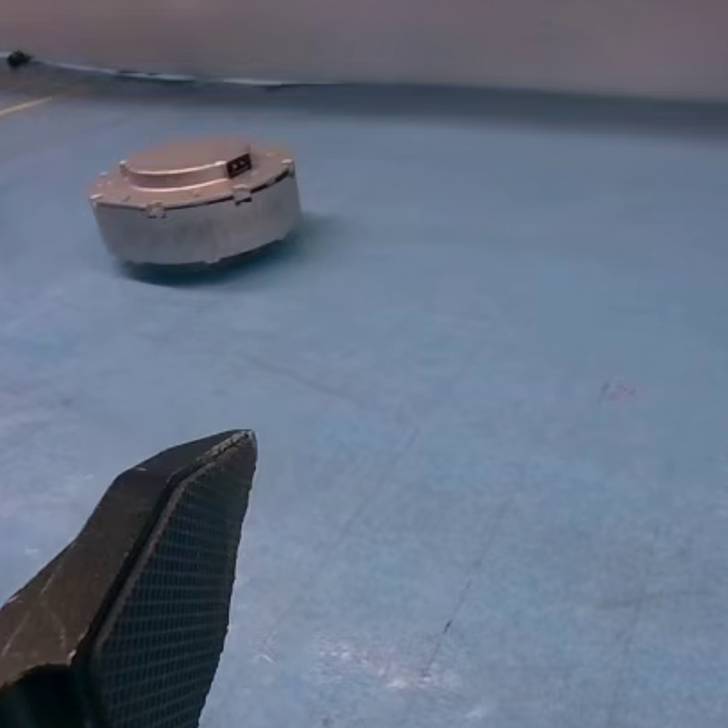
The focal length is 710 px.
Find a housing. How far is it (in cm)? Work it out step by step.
Position in the image: (195, 208)
Edges: (96, 218), (297, 188)
Size in pixels = sqrt((297 - 96)^2 + (218 - 188)^2) = 203 px
True size: about 9.3 cm
Depth = focal length * true size / size in pixels = 710 * 9.3 / 203 = 32.5 cm
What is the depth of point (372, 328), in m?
0.279
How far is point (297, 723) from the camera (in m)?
0.144
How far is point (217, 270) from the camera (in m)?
0.335
